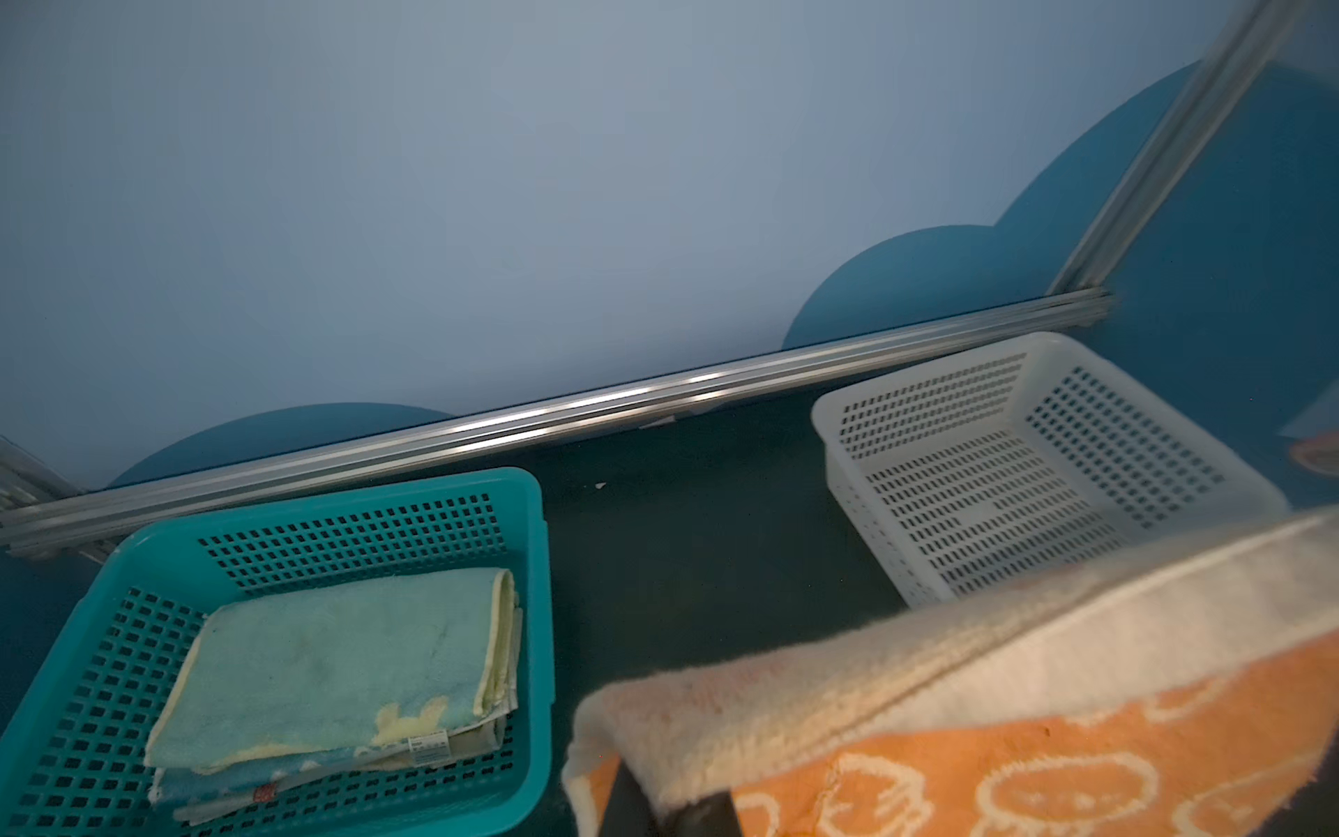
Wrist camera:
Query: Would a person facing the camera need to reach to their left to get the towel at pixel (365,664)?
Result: No.
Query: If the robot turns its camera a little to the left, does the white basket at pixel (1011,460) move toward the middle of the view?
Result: No.
